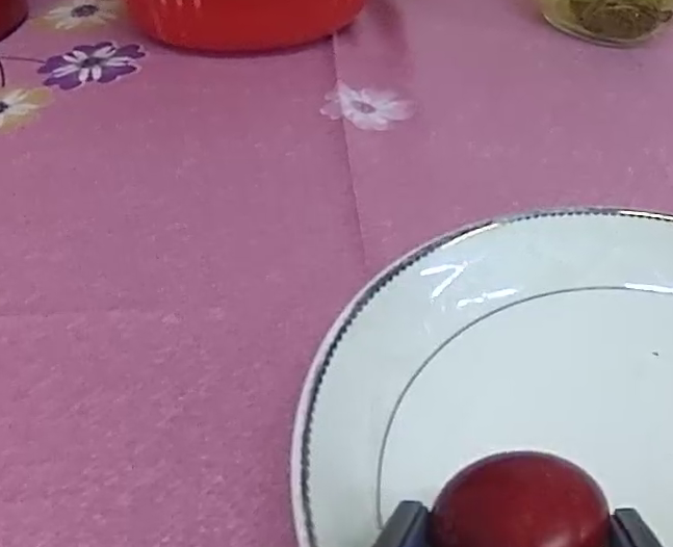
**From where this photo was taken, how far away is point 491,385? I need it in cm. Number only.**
20.5

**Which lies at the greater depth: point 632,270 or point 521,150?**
point 521,150

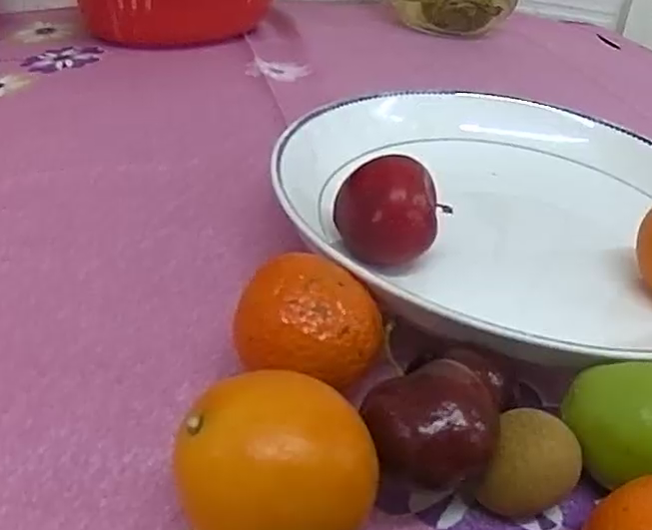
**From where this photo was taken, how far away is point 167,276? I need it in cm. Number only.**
25.9

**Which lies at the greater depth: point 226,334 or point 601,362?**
point 226,334

